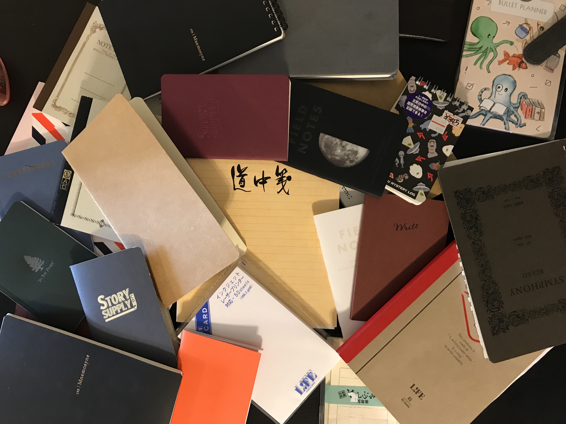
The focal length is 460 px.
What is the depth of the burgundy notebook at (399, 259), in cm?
50.8
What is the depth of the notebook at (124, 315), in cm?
49.9
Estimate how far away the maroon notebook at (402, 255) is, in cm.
50.8
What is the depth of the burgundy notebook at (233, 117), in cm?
49.4
